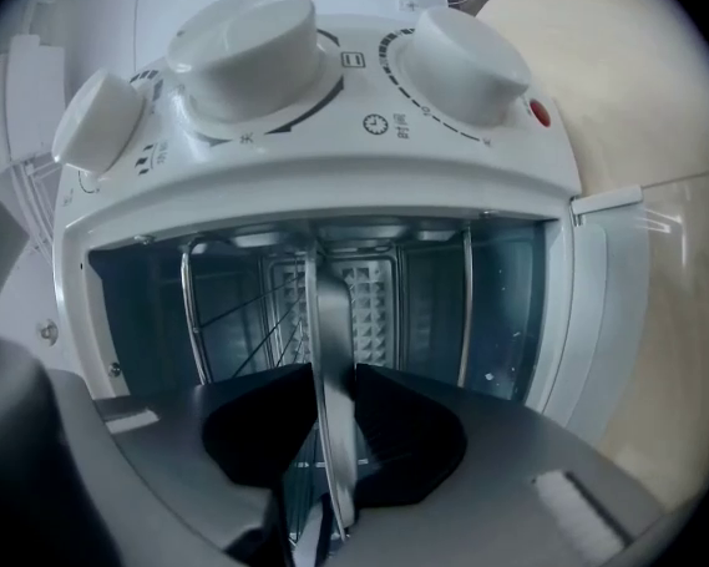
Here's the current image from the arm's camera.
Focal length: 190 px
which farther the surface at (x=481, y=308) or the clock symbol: surface at (x=481, y=308)
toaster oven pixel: (x=314, y=192)
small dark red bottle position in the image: Can't see any small dark red bottle.
